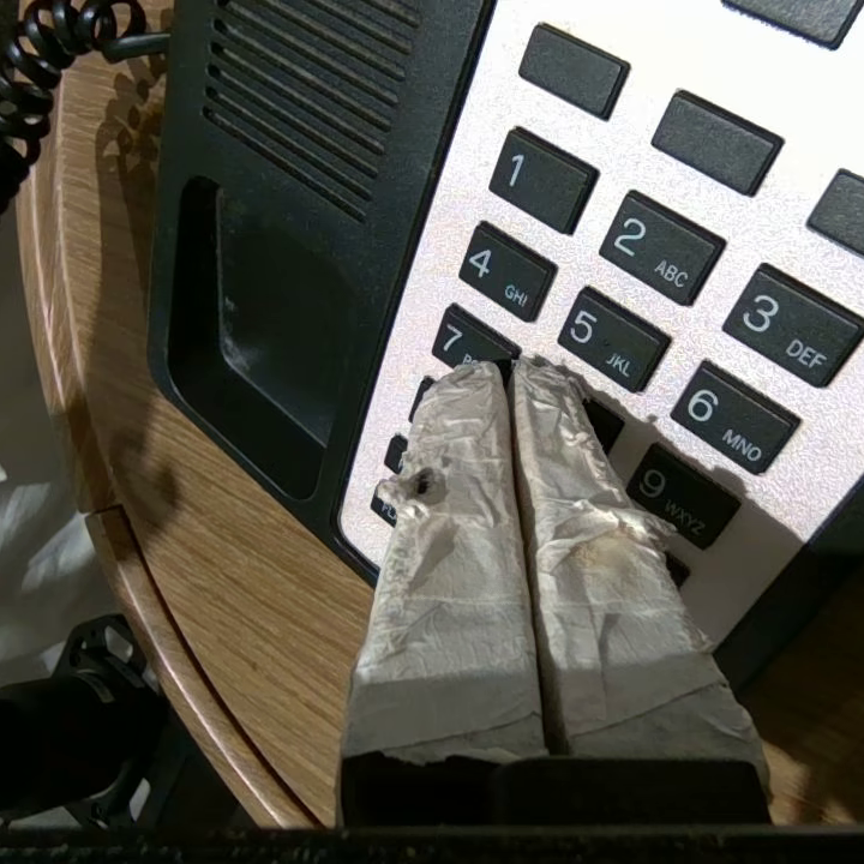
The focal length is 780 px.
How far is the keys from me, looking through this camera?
4.1 inches
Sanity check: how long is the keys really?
0.6 inches
